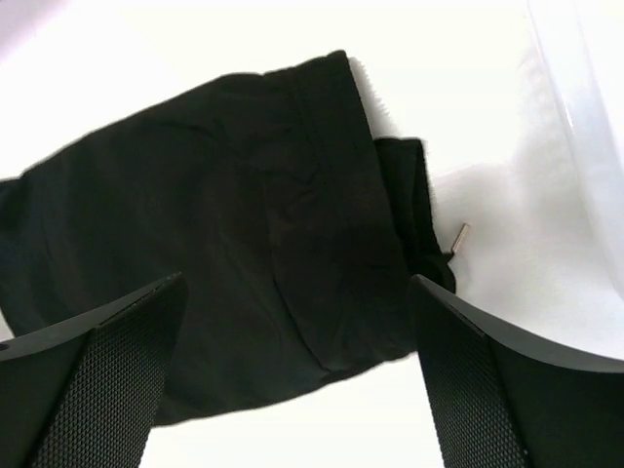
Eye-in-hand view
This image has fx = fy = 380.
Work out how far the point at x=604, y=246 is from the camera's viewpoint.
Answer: As far as I can tell, the point at x=604, y=246 is 231 mm from the camera.
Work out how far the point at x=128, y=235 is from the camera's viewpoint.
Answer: As far as I can tell, the point at x=128, y=235 is 338 mm from the camera.
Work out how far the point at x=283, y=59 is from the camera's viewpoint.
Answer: As far as I can tell, the point at x=283, y=59 is 260 mm from the camera.
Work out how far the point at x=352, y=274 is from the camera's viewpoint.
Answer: As far as I can tell, the point at x=352, y=274 is 266 mm from the camera.
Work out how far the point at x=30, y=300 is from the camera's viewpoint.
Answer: As far as I can tell, the point at x=30, y=300 is 416 mm from the camera.
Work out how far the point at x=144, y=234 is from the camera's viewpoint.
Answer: As far as I can tell, the point at x=144, y=234 is 332 mm from the camera.
